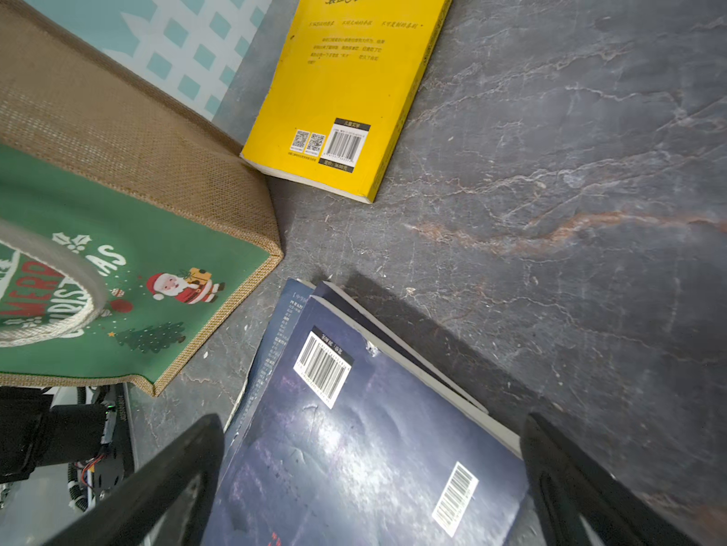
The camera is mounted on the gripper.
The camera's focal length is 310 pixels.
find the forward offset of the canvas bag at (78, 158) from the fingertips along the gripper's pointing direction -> That'd be 13.6 centimeters.
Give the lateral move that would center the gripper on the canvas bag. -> Looks like 18.8 centimeters left.
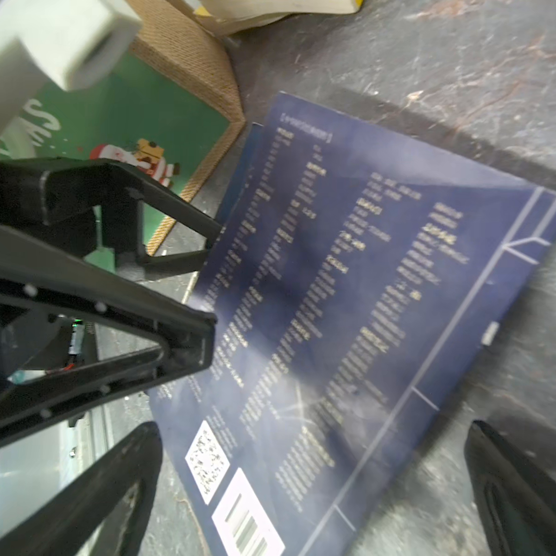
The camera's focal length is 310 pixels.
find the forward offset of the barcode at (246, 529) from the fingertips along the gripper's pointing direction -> That'd be 0.9 centimeters.
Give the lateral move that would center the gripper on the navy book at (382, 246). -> Looks like 2.4 centimeters right.
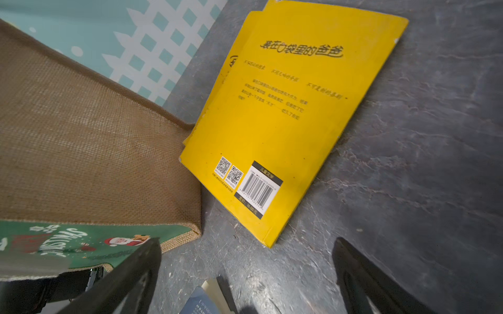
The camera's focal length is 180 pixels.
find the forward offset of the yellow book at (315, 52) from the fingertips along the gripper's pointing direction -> That'd be 12.5 centimeters.
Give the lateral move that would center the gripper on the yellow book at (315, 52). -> Looks like 6.2 centimeters right.
